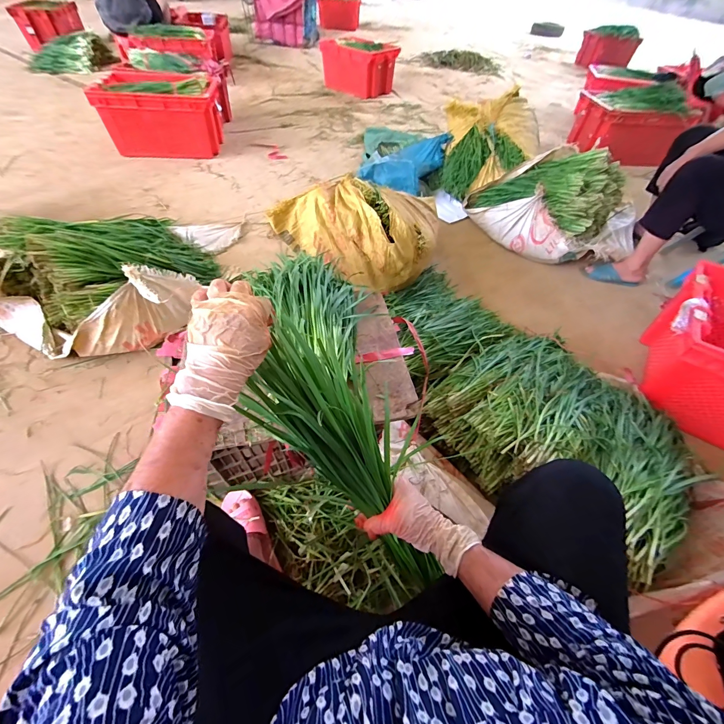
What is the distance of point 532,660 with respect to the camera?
0.343 metres

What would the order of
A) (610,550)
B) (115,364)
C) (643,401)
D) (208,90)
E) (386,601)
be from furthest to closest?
(208,90)
(115,364)
(643,401)
(386,601)
(610,550)

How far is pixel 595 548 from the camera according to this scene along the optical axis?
1.380 feet

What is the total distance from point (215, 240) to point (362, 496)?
1.421m

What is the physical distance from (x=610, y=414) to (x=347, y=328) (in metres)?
0.668

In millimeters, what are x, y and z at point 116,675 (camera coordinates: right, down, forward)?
(-147, 187, 196)

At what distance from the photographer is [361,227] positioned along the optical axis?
1.119 metres

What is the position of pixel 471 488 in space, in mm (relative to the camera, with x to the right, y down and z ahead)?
(268, 310, 803)

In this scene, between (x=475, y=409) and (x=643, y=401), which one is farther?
(x=643, y=401)

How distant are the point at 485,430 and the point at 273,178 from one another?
6.220 feet

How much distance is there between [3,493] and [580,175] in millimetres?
2192

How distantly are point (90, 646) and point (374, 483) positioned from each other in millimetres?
314

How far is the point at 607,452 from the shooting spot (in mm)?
709

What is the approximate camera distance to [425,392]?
930mm

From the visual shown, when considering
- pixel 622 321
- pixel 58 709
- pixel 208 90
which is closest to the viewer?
pixel 58 709

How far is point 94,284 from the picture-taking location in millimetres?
990

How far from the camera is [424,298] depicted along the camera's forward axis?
1.262 meters

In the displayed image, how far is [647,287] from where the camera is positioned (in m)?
1.420

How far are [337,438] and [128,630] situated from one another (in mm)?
258

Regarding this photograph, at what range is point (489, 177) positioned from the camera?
180.2 centimetres

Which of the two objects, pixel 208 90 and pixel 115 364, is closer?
pixel 115 364

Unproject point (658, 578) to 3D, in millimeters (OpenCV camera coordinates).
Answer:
(639, 467, 708)

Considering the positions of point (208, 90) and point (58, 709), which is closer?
point (58, 709)
